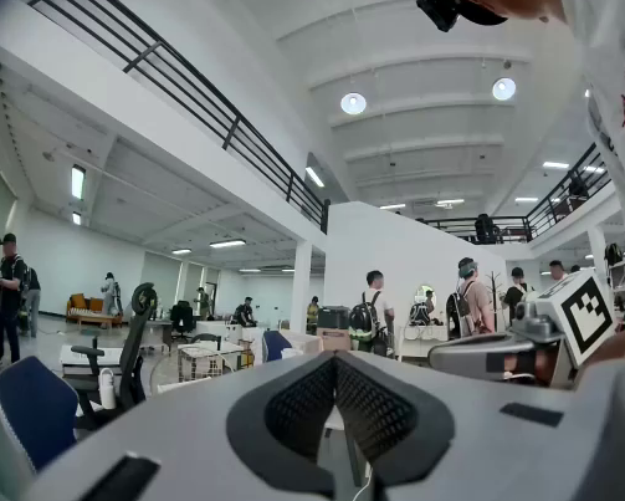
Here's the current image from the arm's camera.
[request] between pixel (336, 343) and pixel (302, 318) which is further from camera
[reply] pixel (302, 318)
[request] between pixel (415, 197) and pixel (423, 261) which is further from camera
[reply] pixel (415, 197)
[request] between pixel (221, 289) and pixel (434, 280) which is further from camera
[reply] pixel (221, 289)
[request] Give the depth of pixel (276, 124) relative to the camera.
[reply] I'd estimate 11.5 ft.
